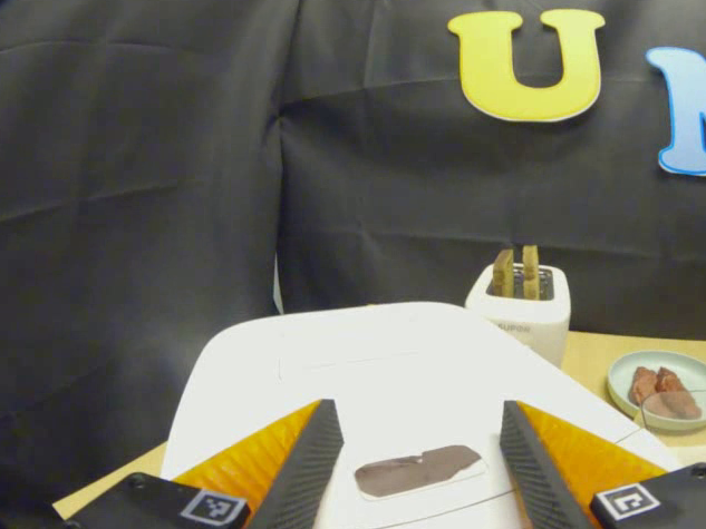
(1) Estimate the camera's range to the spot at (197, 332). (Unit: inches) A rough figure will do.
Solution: 32 inches
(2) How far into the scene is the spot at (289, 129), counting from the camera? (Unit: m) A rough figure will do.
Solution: 0.90 meters
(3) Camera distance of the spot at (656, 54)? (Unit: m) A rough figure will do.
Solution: 0.37 meters
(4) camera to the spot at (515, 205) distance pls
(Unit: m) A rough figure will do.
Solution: 0.63 meters
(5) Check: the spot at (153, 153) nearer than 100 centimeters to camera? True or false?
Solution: true
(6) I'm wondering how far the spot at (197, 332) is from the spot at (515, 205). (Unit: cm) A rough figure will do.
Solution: 79 centimeters
